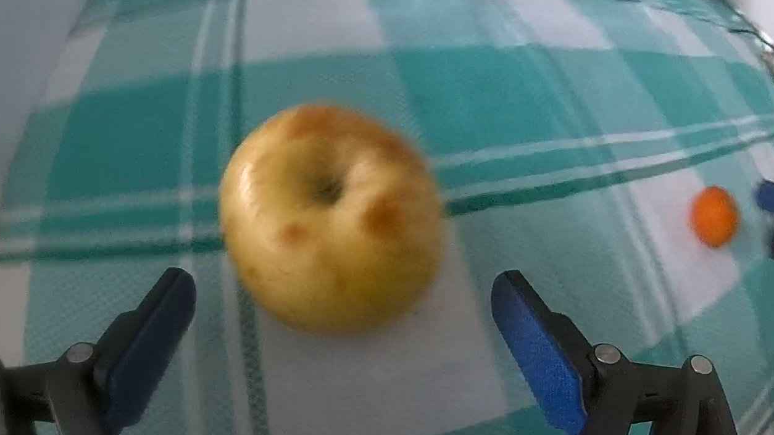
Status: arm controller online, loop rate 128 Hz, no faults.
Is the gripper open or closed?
It's open
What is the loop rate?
128 Hz
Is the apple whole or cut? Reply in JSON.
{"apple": "whole"}
Do you know how wide the yellow apple near <331, 218> is?
5.9 centimetres
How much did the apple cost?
Can't tell from the photo
